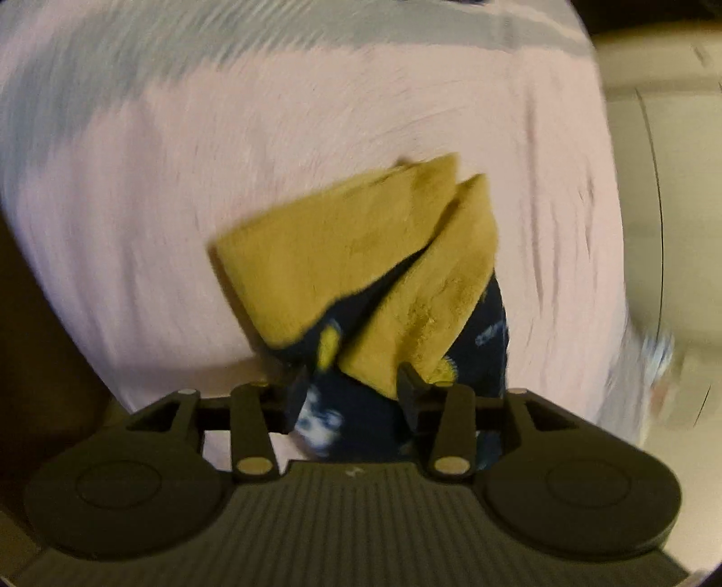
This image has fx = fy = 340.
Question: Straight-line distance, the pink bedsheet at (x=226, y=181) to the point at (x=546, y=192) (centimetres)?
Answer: 46

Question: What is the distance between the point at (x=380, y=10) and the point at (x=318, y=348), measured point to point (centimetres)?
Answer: 26

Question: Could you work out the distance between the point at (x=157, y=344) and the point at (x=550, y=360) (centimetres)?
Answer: 55

